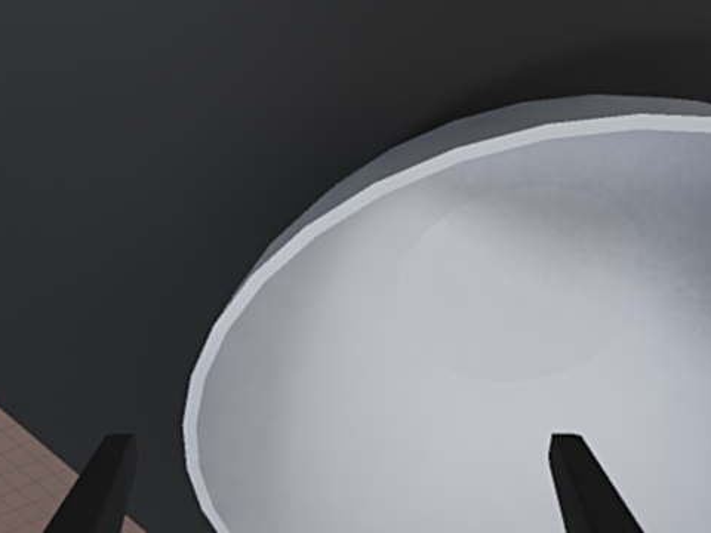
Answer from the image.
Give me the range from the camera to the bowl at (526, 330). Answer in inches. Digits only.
10.5
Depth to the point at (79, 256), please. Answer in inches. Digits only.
9.8
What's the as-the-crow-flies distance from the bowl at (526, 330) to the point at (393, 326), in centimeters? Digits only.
4.3
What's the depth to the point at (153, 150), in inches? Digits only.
8.9
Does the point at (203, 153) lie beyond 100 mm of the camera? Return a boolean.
True
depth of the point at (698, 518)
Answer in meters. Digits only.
0.263
